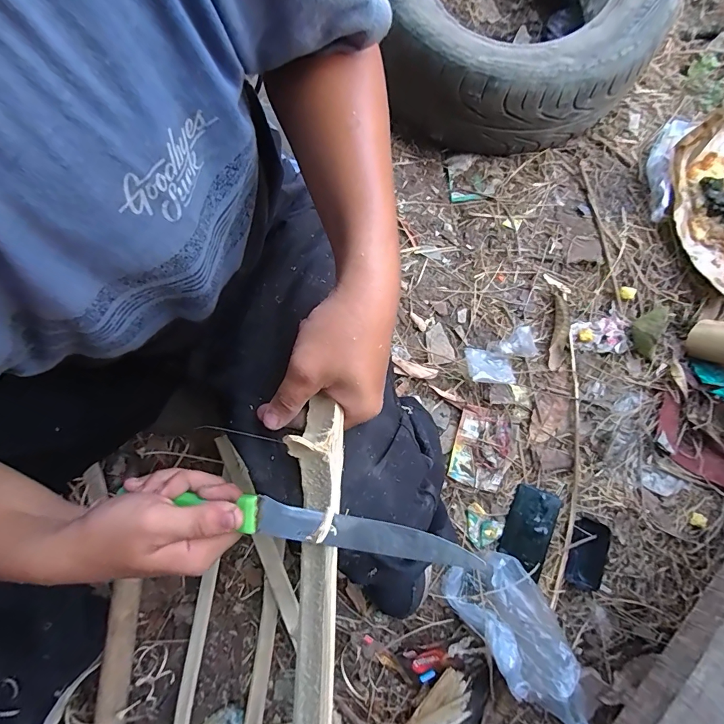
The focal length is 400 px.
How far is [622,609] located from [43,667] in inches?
35.32

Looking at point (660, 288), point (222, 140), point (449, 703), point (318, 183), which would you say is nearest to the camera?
point (222, 140)

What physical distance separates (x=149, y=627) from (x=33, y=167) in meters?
0.754

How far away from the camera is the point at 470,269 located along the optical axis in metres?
0.783

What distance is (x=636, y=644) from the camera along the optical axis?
0.664 meters

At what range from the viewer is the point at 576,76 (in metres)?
0.675

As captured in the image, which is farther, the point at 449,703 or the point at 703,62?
the point at 703,62

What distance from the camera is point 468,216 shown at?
0.809 meters

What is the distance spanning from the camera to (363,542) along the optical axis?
0.231 meters

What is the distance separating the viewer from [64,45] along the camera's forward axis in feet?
0.481

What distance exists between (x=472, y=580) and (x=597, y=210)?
2.445 feet

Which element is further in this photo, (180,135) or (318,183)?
(318,183)

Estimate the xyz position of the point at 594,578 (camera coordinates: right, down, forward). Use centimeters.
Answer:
(39.0, 36.3, 66.5)

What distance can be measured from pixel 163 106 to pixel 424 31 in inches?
27.24

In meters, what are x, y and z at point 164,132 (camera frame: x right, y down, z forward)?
(-0.095, -0.111, 0.192)

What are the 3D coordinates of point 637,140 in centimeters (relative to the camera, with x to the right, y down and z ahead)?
(58.3, -46.9, 83.8)

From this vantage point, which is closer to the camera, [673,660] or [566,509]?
[673,660]

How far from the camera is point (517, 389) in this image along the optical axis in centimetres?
75.4

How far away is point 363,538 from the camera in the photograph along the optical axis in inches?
9.10

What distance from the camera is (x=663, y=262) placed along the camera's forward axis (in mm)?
786

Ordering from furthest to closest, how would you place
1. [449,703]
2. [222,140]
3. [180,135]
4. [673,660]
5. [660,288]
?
1. [660,288]
2. [449,703]
3. [673,660]
4. [222,140]
5. [180,135]

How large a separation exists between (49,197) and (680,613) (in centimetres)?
96.8

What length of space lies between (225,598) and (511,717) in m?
0.510
